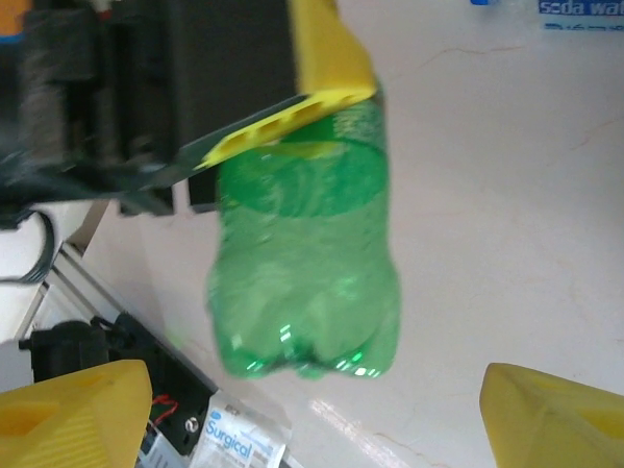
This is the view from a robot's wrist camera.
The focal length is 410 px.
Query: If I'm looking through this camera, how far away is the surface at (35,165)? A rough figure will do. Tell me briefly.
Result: Maybe 10 cm.
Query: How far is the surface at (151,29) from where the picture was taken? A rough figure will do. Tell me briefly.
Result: The camera is 11 cm from the surface at (151,29).
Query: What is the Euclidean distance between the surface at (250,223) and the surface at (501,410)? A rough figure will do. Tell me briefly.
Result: About 8 cm.
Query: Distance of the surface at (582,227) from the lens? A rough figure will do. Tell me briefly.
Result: Looks like 30 cm.
